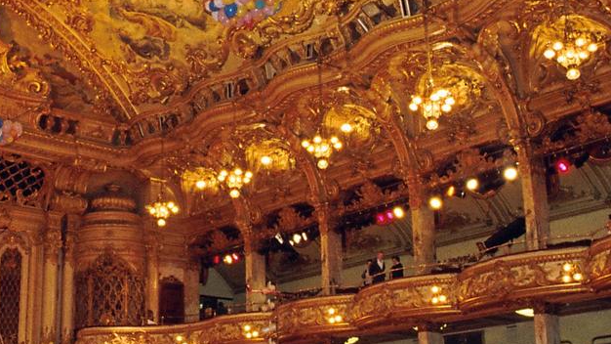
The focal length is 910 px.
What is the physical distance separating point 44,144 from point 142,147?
2621 millimetres

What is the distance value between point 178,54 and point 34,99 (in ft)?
13.0

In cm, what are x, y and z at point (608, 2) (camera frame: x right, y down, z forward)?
(536, -298, 1673)

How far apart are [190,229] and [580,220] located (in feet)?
35.6

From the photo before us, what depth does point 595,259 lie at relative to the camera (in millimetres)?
16858

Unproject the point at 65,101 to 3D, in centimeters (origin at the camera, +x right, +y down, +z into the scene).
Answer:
(-646, -190, 2431)

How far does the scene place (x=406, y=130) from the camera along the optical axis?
20.8 metres

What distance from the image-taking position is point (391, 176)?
22.0 m

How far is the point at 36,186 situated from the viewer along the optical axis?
24.7m

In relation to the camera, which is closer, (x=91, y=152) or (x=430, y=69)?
(x=430, y=69)

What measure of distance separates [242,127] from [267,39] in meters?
2.50

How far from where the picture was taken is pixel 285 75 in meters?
20.9

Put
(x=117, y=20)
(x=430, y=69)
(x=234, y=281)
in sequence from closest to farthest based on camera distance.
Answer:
(x=430, y=69) → (x=117, y=20) → (x=234, y=281)

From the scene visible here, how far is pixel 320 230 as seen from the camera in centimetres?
2305

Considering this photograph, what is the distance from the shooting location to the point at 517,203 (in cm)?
2470

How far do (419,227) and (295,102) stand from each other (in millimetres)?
4097

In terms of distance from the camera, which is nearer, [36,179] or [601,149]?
[601,149]

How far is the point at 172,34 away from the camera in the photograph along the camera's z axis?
22471 millimetres

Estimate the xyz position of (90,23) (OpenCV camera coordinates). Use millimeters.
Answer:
(-5366, -3671, 22655)

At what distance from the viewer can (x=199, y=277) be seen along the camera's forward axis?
1063 inches

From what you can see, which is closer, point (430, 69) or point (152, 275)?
point (430, 69)

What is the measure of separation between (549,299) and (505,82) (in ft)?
14.6

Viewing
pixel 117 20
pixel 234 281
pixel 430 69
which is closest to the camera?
pixel 430 69
